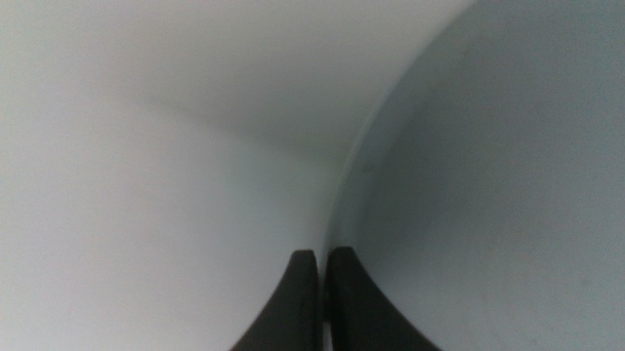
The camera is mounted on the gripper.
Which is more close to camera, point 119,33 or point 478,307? point 119,33
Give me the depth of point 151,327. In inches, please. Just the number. 4.9
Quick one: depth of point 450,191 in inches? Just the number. 5.0
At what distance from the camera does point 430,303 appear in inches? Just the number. 5.2
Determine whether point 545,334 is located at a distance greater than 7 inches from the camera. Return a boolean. false
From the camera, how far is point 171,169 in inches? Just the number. 4.7
